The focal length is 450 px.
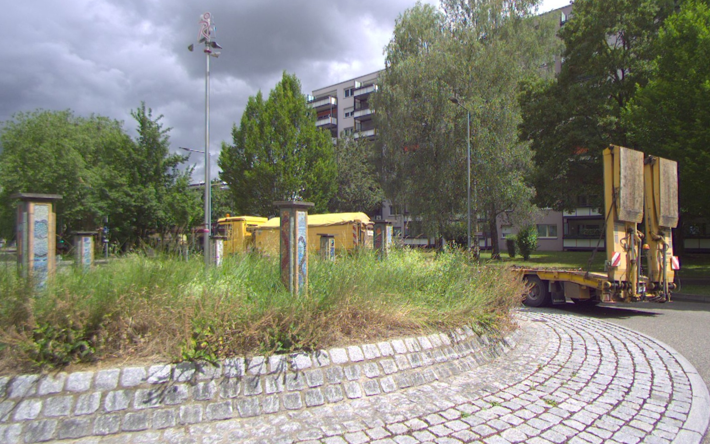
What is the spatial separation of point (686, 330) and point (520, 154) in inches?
922

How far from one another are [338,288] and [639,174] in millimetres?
8011

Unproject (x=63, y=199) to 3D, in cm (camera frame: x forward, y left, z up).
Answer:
(6170, 3834, 279)

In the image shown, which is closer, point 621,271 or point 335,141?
point 621,271

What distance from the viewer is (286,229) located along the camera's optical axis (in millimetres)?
6025

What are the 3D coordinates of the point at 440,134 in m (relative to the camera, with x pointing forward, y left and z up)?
(27.36, -5.22, 5.16)

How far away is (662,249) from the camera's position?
9715 millimetres

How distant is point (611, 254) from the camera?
29.9 feet

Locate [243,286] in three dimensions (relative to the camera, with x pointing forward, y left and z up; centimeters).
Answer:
(478, 116, -65)

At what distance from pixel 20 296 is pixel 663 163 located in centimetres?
1144

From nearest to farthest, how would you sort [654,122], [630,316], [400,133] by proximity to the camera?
[630,316]
[654,122]
[400,133]

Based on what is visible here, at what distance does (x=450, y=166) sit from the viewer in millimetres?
24810

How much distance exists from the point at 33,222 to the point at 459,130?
21726 mm

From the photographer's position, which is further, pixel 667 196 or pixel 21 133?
pixel 21 133

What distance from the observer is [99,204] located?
4376cm

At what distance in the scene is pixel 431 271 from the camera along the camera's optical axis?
686 cm

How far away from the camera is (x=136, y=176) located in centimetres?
4883

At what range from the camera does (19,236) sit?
215 inches

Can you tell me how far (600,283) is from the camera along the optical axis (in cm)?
917

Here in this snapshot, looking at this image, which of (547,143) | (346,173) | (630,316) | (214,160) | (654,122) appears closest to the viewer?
(630,316)

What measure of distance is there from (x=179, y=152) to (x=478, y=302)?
155 ft

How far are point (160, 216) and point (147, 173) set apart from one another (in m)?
4.10

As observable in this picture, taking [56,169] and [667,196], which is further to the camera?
[56,169]
